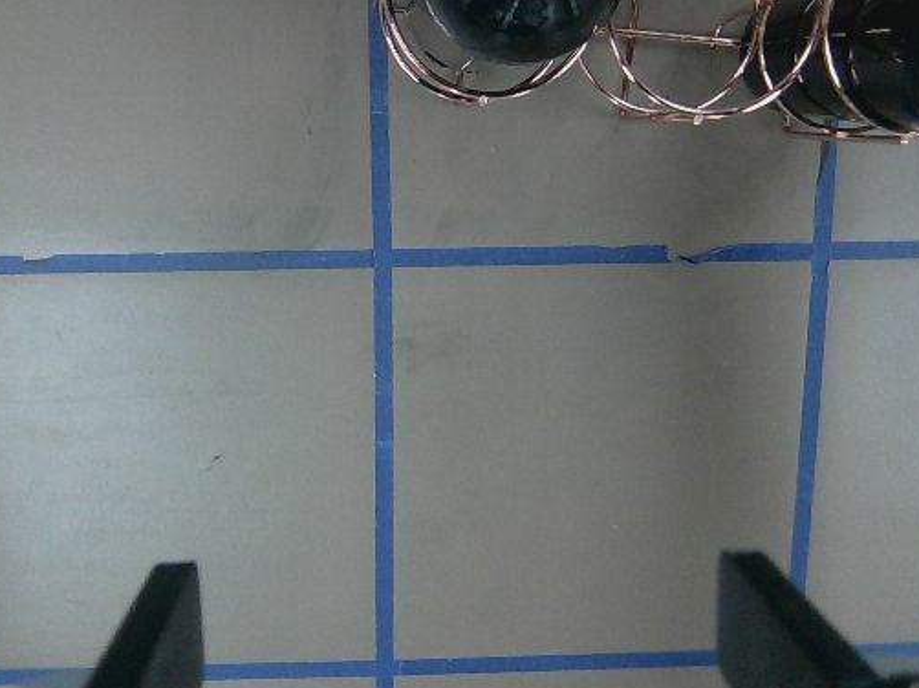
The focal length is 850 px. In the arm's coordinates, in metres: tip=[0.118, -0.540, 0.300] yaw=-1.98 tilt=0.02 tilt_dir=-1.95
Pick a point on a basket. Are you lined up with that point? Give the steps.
Basket: pixel (678, 59)
Where the gripper would land: (405, 318)
Error right in the image ≈ 0.143 m
Error up in the image ≈ 0.134 m
Image right, in the arm's axes = (cos(yaw), sin(yaw)) = (cos(-1.98), sin(-1.98)) = (-0.398, -0.917)
Image up, in the arm's axes = (-sin(yaw), cos(yaw)) = (0.917, -0.398)
Move = error right · image right + error up · image up = 0.143 · (-0.398, -0.917) + 0.134 · (0.917, -0.398) = (0.066, -0.184) m
New position = tip + move = (0.118, -0.540) + (0.066, -0.184) = (0.184, -0.724) m
Distance to move = √(0.066² + (-0.184)²) = 0.195 m
Lined up (within 0.02 m)? 0.195 ≥ 0.02, so no
